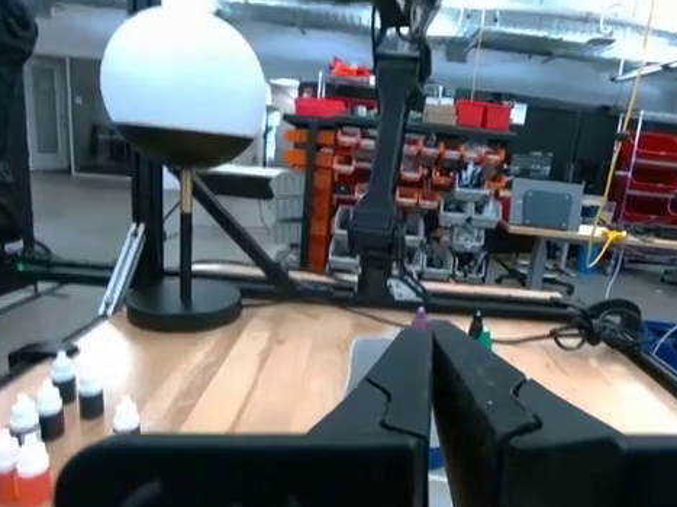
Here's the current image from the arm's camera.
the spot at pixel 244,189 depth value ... 367 centimetres
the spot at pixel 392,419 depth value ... 6 centimetres
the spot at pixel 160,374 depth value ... 52 centimetres
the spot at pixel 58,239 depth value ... 355 centimetres
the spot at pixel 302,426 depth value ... 44 centimetres
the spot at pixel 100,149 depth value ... 520 centimetres
